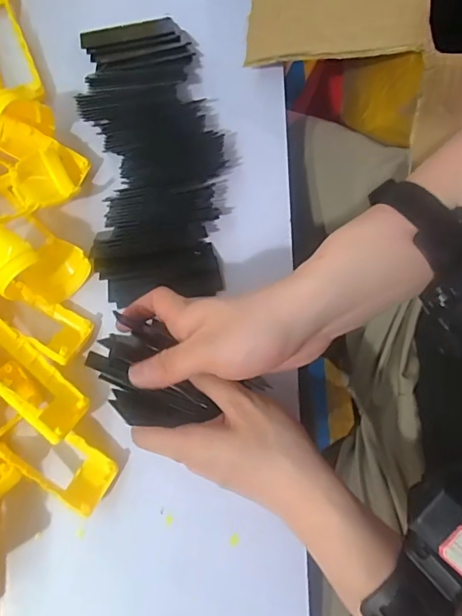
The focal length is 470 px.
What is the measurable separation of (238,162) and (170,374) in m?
0.225

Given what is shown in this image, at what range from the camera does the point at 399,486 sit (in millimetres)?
421

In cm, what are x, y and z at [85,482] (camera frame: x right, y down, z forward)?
(-11.6, 13.4, 38.0)

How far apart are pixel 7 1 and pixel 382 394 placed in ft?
1.720

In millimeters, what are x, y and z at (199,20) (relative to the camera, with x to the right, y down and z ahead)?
(-32, -288, 435)

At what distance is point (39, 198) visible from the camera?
378 millimetres

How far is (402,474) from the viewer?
1.368ft

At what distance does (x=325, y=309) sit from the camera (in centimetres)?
28.2

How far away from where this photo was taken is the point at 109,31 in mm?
424

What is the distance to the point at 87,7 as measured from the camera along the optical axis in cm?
42.3

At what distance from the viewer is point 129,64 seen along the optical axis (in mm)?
406

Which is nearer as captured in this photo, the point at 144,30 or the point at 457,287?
the point at 457,287

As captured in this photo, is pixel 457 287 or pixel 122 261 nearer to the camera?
pixel 457 287

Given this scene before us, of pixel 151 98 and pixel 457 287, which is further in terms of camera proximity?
pixel 151 98

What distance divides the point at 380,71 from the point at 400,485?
37.7cm

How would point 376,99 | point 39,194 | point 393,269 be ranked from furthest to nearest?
point 376,99 > point 39,194 > point 393,269

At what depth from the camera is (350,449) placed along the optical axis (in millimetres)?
525

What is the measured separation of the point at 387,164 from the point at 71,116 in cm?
32.1

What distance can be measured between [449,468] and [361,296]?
0.128 m

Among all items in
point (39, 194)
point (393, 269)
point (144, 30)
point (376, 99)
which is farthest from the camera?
point (376, 99)

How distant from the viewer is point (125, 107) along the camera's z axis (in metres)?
0.393

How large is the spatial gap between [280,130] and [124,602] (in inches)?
16.44

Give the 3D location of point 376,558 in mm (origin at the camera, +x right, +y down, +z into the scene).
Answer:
(81, 140, 292)
